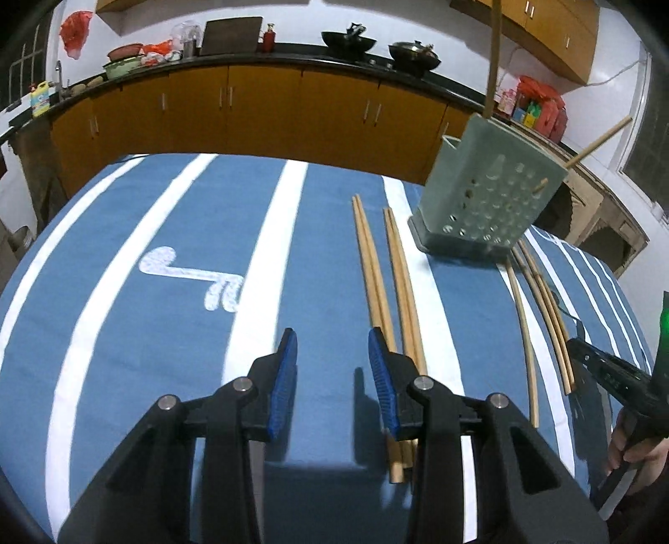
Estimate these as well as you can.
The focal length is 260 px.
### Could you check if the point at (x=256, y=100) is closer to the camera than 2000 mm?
Yes.

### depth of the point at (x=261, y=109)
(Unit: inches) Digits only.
43.3

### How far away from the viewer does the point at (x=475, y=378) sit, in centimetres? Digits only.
16.1

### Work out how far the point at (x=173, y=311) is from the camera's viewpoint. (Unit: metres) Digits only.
0.153

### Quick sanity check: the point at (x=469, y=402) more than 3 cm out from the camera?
Yes.

